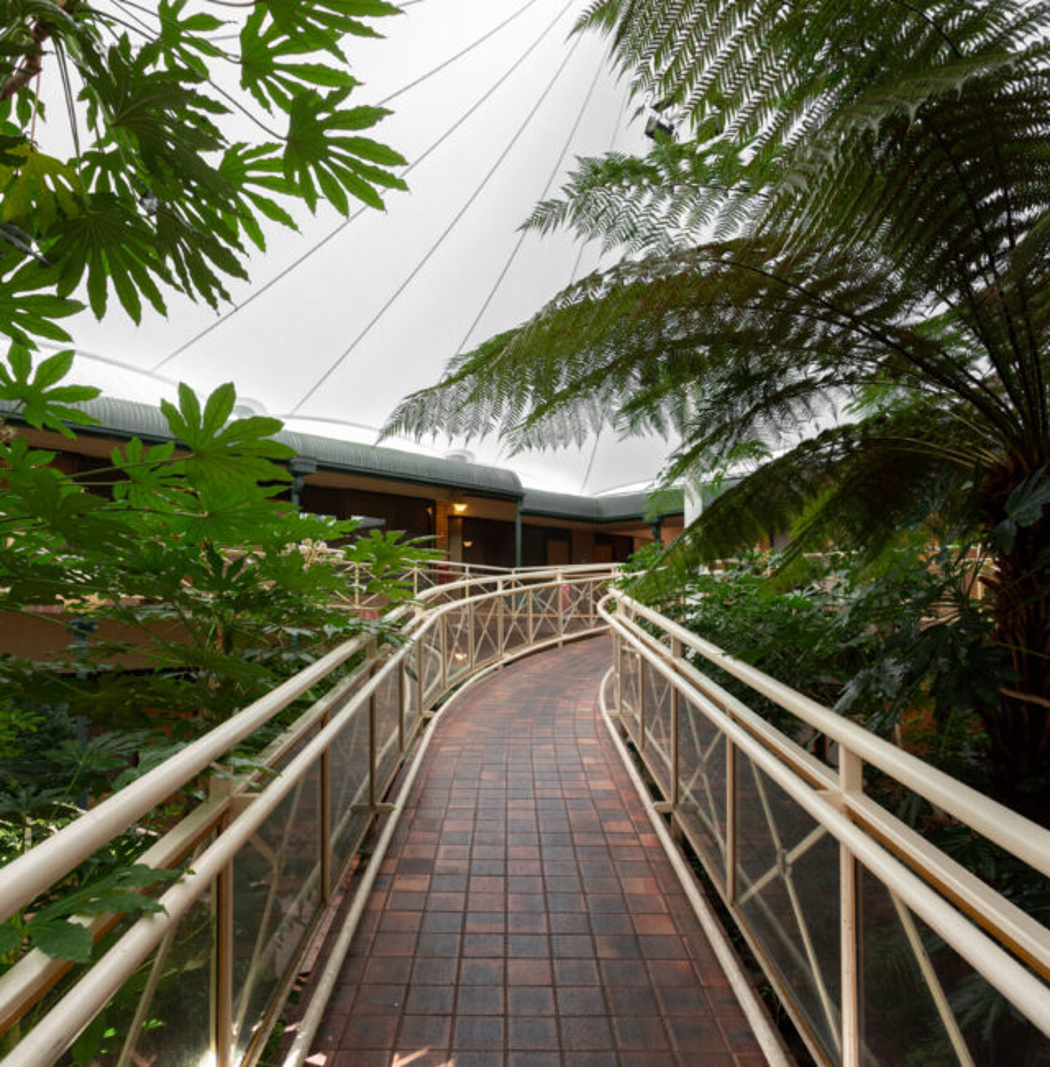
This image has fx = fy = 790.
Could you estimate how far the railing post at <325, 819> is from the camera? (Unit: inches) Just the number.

122.5

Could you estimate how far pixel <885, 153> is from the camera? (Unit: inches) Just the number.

83.4

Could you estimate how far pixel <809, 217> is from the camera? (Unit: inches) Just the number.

84.0

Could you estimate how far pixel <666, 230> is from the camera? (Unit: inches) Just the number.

113.0

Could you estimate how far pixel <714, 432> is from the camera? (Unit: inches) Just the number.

110.0

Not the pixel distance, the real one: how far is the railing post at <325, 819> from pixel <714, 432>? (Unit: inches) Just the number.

82.8

